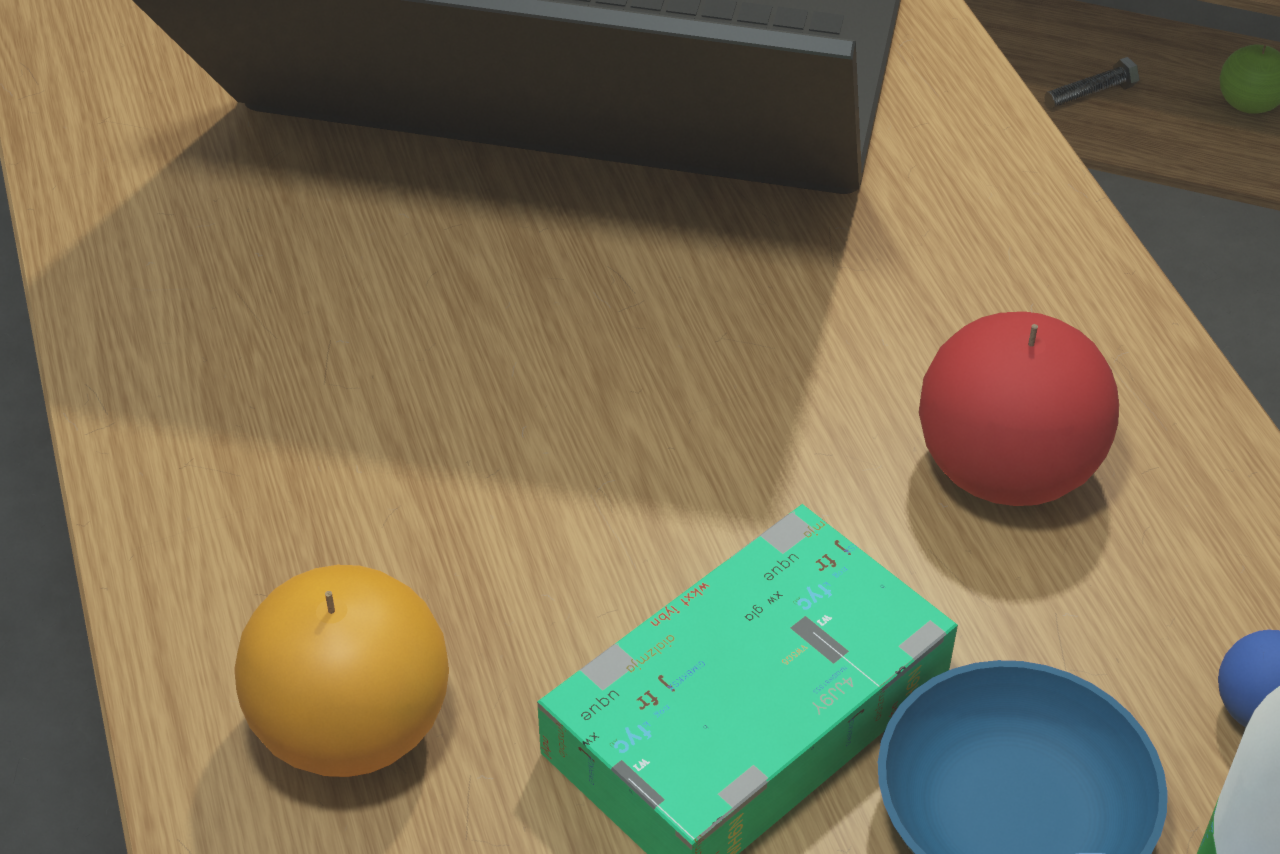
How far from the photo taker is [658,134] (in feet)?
3.111

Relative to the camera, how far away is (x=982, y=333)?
0.826 m

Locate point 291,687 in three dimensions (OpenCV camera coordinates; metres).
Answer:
(-0.123, 0.092, 0.719)

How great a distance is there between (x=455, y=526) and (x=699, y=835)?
0.198m

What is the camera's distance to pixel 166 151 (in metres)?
1.012

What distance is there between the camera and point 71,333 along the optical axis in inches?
36.43

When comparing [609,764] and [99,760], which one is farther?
[99,760]

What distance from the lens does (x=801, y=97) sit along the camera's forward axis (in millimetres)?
852

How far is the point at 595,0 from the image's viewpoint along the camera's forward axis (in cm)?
107.7

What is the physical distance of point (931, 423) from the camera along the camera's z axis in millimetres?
830

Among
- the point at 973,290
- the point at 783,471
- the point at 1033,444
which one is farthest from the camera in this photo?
the point at 973,290

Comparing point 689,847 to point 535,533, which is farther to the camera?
point 535,533

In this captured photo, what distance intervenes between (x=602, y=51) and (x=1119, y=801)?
36.1cm

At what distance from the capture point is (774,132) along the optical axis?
911 mm

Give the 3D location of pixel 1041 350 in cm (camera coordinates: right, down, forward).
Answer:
(16.0, -3.1, 81.3)

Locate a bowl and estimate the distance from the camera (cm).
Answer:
(1020, 766), 76.5 cm

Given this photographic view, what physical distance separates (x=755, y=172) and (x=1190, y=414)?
0.782ft

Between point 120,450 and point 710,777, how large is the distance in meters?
0.314
